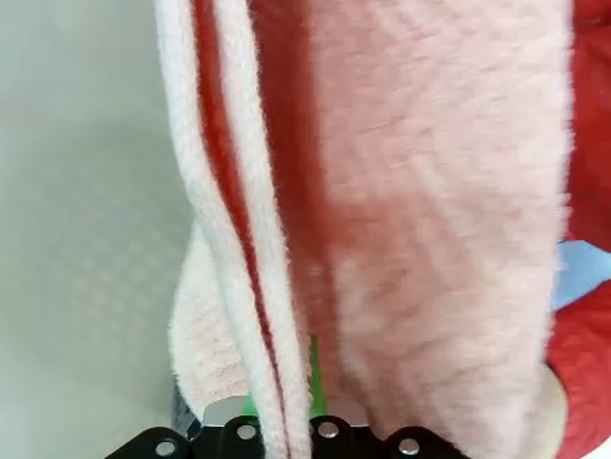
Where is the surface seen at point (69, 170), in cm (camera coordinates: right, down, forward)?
(-22.7, -5.8, 45.0)

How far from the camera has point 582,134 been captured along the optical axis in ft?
1.080

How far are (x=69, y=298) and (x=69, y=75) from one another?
0.731 feet

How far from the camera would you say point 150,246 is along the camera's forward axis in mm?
490

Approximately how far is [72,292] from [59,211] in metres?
0.084

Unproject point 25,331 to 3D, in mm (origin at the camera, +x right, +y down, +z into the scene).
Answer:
(-288, 106, 461)

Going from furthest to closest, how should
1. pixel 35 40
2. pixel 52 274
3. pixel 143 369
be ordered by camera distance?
pixel 143 369
pixel 52 274
pixel 35 40

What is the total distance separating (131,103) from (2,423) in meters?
0.381

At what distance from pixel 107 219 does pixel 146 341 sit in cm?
13.6

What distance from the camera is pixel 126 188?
0.472 metres

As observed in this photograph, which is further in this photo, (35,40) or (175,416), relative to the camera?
(175,416)

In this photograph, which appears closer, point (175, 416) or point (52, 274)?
point (52, 274)

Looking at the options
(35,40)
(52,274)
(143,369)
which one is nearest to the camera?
(35,40)

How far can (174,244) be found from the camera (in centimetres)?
49.8

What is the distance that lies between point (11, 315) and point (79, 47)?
27.9 centimetres

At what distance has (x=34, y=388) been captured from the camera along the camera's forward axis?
0.474 metres

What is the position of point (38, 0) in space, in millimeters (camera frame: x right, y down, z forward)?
(-253, -223, 406)

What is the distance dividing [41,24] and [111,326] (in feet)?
1.029

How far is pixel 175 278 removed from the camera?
0.506 meters

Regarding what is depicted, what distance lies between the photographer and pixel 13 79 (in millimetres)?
414

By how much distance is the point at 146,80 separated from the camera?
0.458 meters

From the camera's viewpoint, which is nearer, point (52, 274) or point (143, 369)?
point (52, 274)

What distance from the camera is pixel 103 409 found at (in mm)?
504
